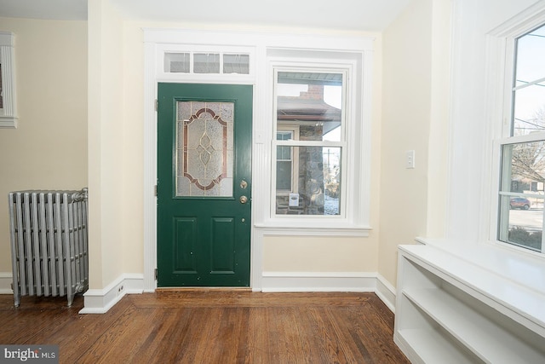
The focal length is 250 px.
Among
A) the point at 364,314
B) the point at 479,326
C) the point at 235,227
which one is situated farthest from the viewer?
the point at 235,227

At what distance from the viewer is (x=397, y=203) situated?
7.55 ft

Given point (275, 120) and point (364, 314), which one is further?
point (275, 120)

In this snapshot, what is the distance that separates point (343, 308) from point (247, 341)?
0.96 metres

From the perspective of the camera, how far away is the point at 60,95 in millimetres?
2488

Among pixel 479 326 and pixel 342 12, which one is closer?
pixel 479 326

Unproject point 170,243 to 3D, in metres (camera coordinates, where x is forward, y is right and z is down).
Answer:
(2.55, -1.04, 0.62)

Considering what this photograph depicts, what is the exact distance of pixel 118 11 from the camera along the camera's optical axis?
2340 millimetres

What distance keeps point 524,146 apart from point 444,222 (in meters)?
0.69

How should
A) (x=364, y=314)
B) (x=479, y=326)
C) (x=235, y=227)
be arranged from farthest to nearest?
1. (x=235, y=227)
2. (x=364, y=314)
3. (x=479, y=326)

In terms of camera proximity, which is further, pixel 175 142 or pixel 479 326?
pixel 175 142

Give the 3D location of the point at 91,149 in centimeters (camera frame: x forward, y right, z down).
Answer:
(215, -156, -28)

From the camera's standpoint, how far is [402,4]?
2172mm

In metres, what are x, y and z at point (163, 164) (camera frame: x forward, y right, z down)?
(2.52, -1.09, -0.17)

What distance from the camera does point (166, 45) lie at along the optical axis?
2.49 m

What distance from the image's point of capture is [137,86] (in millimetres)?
2482

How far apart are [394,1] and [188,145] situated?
2.27 meters

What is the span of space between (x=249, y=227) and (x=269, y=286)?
0.64 metres

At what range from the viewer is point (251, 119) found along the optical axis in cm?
254

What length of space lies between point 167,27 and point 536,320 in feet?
10.7

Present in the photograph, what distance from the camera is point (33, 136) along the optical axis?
8.18 feet

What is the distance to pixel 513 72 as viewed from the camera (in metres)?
1.64

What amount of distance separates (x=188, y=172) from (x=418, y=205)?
6.98 feet
